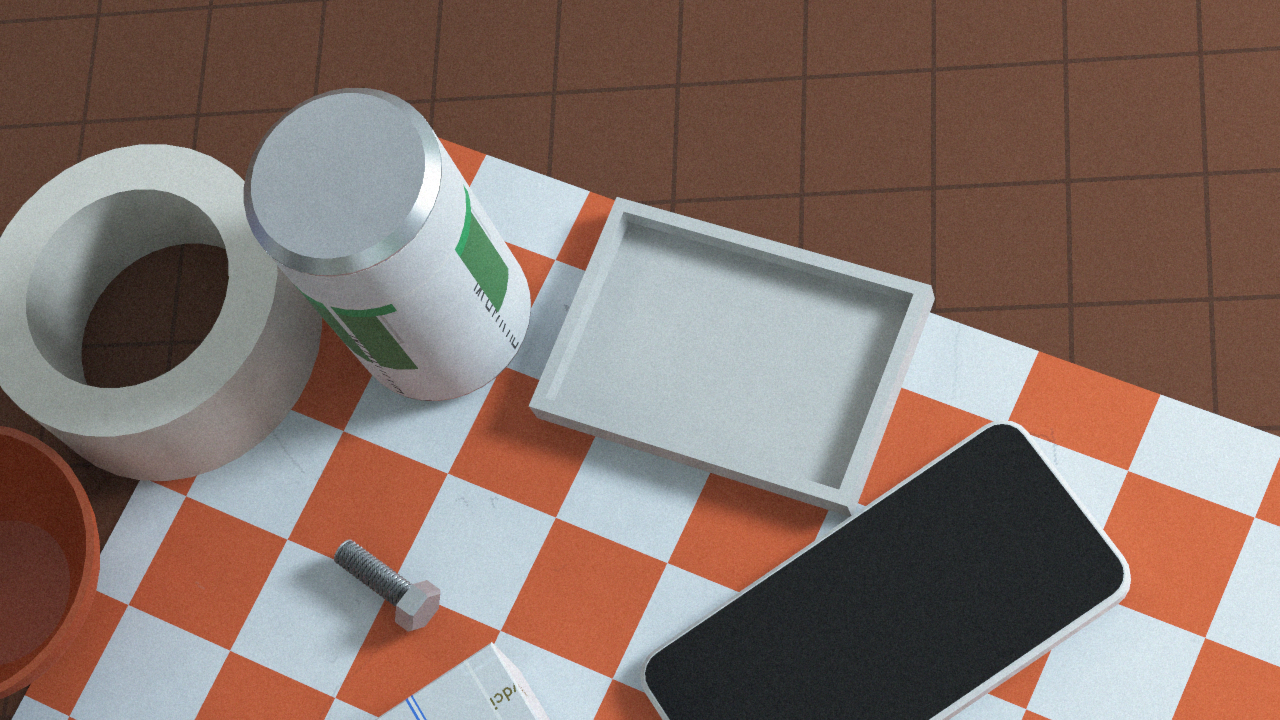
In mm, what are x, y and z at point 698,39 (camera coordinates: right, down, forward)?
(22, -118, 939)

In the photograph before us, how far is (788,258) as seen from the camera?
88.5cm

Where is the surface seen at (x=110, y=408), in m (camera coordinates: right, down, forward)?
(-0.183, 0.017, 0.878)

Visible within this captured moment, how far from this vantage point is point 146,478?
3.009 ft

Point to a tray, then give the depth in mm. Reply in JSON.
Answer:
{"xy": [734, 354], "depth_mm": 885}

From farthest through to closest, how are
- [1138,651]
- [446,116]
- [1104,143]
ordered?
[446,116]
[1104,143]
[1138,651]

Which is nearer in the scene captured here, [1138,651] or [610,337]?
[1138,651]

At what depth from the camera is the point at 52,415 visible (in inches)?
34.73

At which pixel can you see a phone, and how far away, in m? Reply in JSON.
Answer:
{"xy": [905, 599], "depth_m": 0.835}

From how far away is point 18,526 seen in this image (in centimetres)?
91.9

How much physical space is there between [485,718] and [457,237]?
0.511ft

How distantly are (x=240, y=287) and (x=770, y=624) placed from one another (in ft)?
0.717

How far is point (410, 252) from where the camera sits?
80.2cm

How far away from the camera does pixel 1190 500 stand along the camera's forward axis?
0.835 metres

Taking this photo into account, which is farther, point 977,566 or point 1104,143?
point 1104,143

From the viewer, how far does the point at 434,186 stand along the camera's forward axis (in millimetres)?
801

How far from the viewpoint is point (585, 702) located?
85.4cm

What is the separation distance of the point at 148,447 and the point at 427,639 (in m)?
0.119

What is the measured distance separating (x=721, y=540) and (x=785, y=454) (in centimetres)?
3.7
